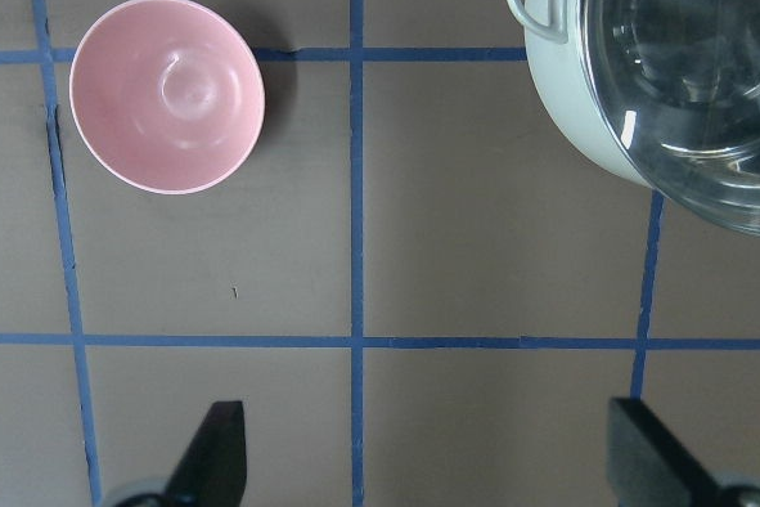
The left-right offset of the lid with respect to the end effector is 0.197 m right.
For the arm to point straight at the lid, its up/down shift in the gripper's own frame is 0.148 m up.
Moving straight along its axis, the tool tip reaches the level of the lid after 0.260 m.
